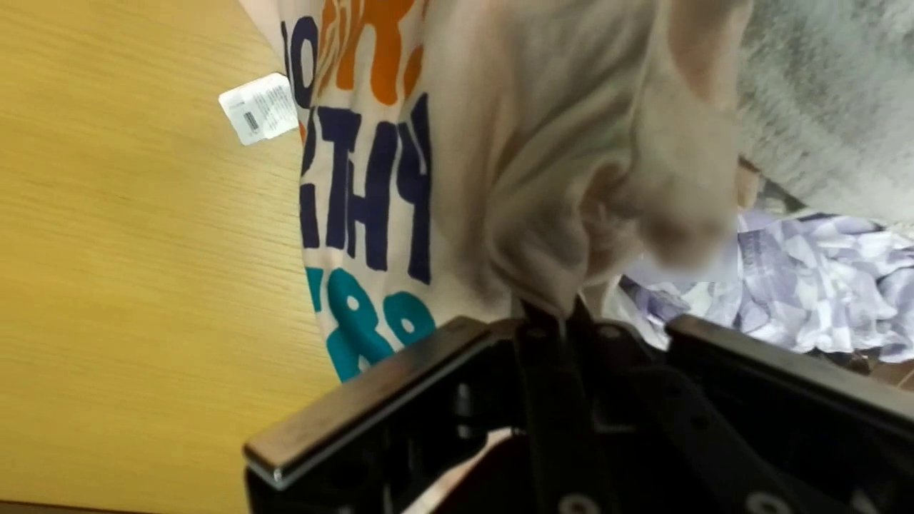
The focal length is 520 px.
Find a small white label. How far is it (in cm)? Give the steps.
Pixel: (258, 104)
Opposite edges: (250, 82), (272, 137)
Size in pixels = √((272 - 250)² + (137 - 82)²) = 59 px
True size ≈ 3.4 cm
Depth = focal length · true size / size in pixels = 520 · 3.4 / 59 = 30.0 cm
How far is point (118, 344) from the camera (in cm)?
37.5
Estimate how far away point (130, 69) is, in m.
0.302
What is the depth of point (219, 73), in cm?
30.6
